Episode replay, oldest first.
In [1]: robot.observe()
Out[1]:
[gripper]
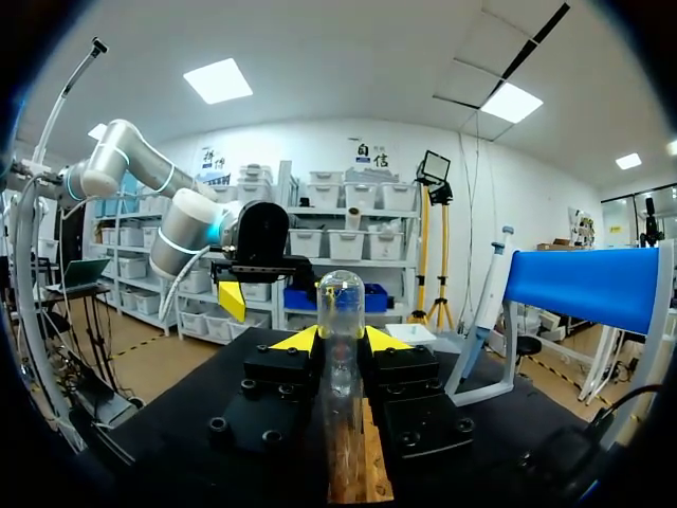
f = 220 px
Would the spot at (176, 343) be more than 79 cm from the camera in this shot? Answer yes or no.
Yes.
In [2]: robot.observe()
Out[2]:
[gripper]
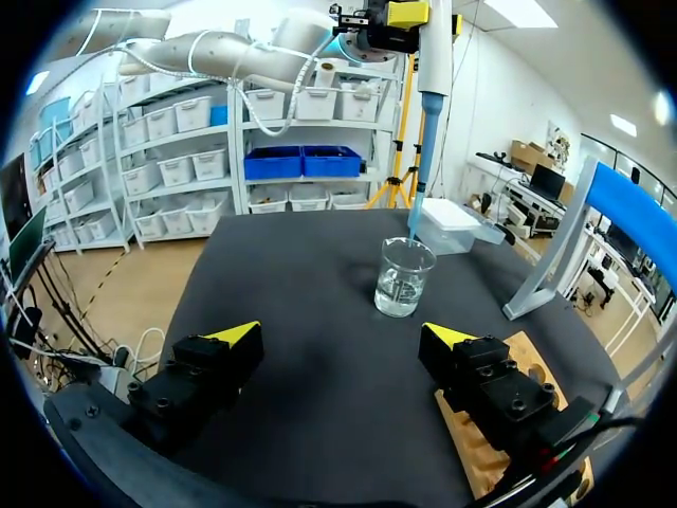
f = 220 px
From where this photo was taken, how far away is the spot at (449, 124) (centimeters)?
201 cm.
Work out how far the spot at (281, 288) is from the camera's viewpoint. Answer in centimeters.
30 cm.
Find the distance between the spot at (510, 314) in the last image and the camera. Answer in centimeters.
26 cm.
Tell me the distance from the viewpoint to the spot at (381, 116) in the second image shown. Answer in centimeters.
176 cm.
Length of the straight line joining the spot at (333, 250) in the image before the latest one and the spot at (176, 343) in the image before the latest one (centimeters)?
192 cm.
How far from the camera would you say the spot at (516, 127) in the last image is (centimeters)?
210 cm.
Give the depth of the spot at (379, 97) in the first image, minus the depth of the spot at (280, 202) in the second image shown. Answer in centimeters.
25 cm.
